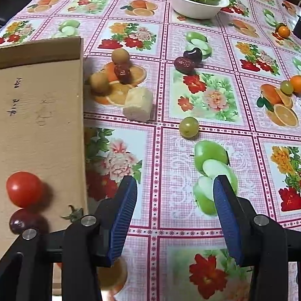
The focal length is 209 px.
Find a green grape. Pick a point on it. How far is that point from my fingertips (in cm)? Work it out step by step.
Where the fingertips would meet: pixel (174, 181), depth: about 13.1 cm
Green grape: pixel (188, 127), depth: about 22.8 cm
Ahead = object depth - fingertip depth = 22.8 - 13.1 = 9.7 cm
Right of the fingertips: about 1.6 cm
Down from the fingertips: about -3.4 cm
Straight-line distance = sqrt(ahead^2 + right^2 + down^2) = sqrt(9.7^2 + 1.6^2 + (-3.4)^2) = 10.4 cm
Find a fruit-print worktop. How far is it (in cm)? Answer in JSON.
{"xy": [253, 121], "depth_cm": 27.3}
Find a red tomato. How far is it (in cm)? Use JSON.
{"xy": [24, 189], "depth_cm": 13.4}
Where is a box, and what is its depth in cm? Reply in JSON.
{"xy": [16, 115], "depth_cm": 20.0}
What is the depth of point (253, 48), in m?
0.39
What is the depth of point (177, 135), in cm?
23.8
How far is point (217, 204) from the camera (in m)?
0.11
